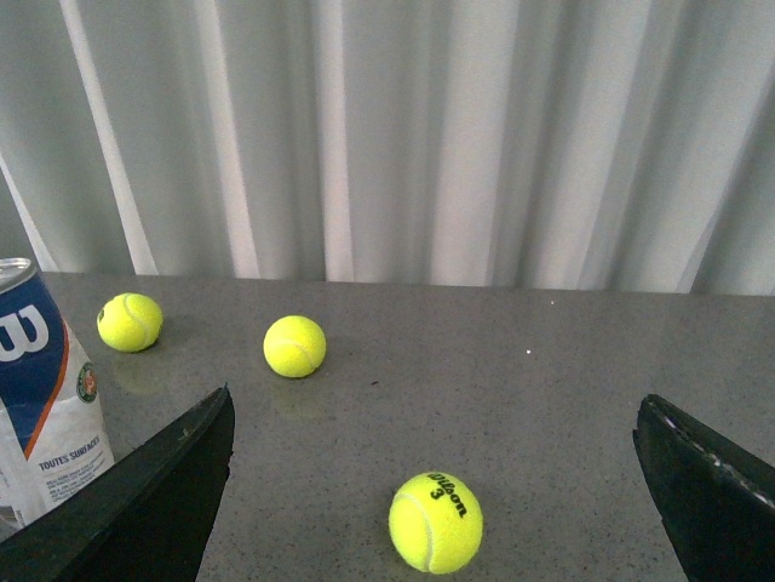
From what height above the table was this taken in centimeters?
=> 34.5 centimeters
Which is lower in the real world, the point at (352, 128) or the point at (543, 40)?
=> The point at (352, 128)
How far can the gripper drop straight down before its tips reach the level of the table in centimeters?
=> 27.5 centimeters
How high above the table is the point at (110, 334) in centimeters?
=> 3.4 centimeters
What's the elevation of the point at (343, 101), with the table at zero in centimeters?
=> 25.8 centimeters
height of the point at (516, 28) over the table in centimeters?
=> 34.0 centimeters
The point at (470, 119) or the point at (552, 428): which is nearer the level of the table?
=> The point at (552, 428)
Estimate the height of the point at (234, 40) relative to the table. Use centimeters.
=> 32.0 centimeters
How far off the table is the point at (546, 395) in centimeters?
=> 0.0 centimeters
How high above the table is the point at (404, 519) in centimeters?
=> 5.1 centimeters
